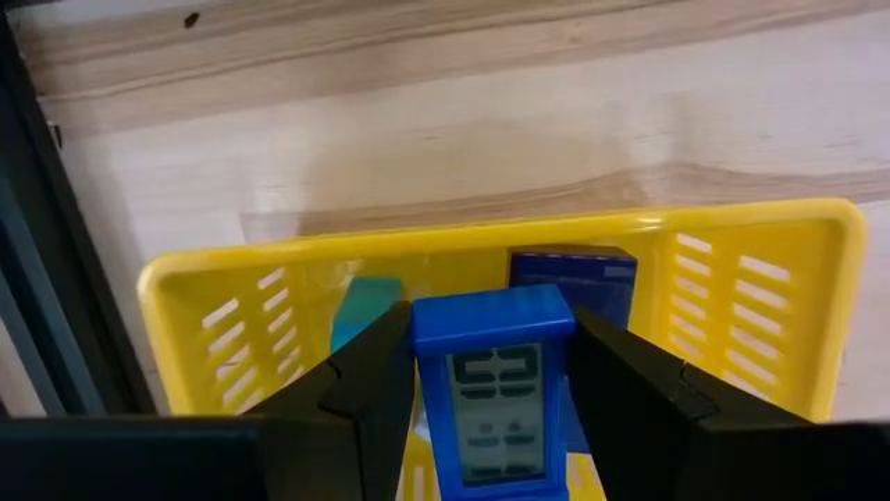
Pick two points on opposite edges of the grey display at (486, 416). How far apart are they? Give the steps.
Physical size ≈ 2.0 cm
Edges: (454, 420), (543, 409)
Apparent size = sqrt((543 - 454)^2 + (420 - 409)^2) = 90 px
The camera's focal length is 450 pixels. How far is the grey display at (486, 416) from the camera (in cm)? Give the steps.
Distance from the camera = focal length * physical size / apparent size = 450 * 2.0 / 90 = 10.0 cm
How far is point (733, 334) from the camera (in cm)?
12.8
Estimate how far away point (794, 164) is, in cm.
14.4
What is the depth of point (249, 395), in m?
0.12
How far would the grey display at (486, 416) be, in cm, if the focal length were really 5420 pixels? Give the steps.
Distance from the camera = focal length * physical size / apparent size = 5420 * 2.0 / 90 = 120.4 cm
